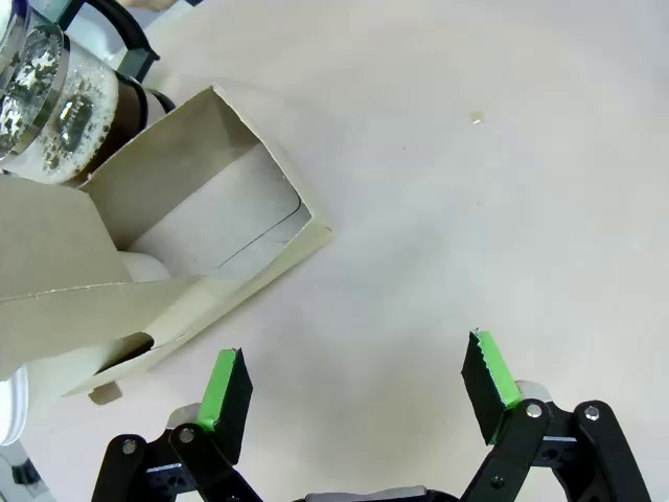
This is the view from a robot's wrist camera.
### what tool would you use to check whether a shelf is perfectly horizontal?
a spirit level

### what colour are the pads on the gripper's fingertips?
bright green

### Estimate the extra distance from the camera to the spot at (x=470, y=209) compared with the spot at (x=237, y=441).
approximately 12.4 cm

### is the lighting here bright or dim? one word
bright

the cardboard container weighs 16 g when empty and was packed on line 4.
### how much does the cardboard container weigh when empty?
16 g

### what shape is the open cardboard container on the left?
it's a rectangular box with its flaps open.

